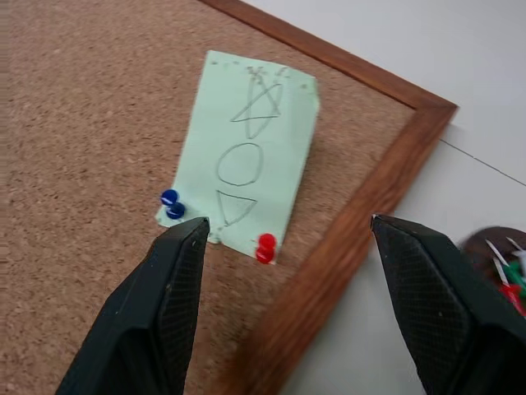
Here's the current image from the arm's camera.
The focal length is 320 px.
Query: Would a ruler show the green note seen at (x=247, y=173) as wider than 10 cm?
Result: Nope.
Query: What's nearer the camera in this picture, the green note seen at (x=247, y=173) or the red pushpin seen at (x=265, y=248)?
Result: The red pushpin.
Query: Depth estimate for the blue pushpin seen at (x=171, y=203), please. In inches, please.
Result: About 4.7 in.
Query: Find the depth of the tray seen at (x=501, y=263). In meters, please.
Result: About 0.126 m.
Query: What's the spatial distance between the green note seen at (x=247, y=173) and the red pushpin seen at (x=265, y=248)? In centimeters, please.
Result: About 3.6 cm.
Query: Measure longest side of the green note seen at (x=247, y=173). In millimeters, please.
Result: About 73 mm.
